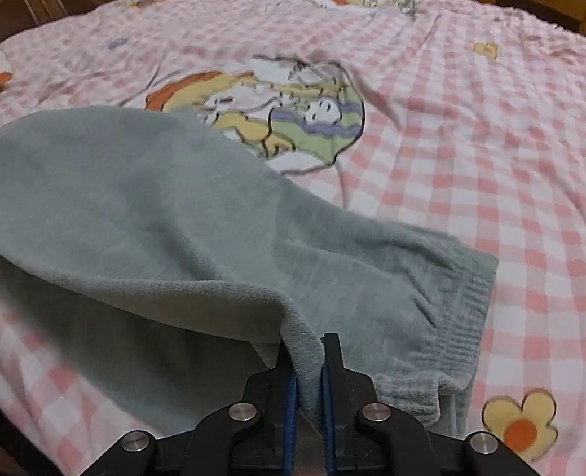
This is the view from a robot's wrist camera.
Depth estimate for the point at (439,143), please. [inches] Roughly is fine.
11 inches
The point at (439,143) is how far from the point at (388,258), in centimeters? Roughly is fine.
17 centimeters
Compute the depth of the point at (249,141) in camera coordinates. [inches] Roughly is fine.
11 inches
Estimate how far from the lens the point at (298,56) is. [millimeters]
431 millimeters
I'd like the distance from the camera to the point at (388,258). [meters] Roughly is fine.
0.18 meters
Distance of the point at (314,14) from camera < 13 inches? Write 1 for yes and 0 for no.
0
